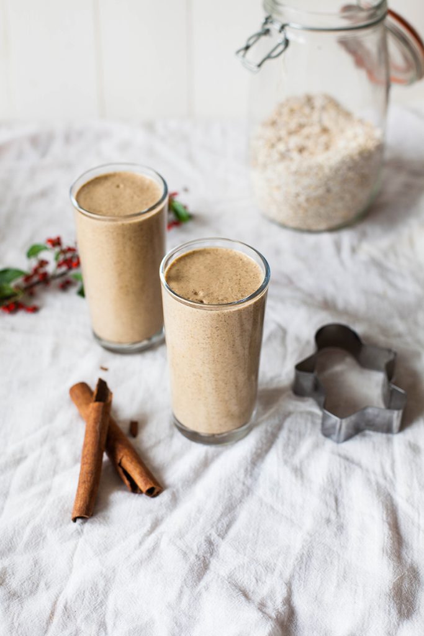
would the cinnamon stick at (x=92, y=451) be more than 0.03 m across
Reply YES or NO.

NO

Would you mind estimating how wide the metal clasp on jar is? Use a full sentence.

The width across the metal clasp on jar works out to 0.025 m.

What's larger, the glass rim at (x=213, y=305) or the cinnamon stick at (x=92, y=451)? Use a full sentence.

Between the cinnamon stick at (x=92, y=451) and the glass rim at (x=213, y=305), the bigger item is the cinnamon stick.

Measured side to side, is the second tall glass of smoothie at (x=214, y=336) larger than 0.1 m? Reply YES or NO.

NO

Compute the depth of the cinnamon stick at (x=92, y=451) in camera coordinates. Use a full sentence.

From where the picture was taken, the cinnamon stick at (x=92, y=451) is about 0.659 m away.

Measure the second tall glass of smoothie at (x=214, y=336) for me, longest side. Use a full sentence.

The estimated length of the second tall glass of smoothie at (x=214, y=336) is 0.119 m.

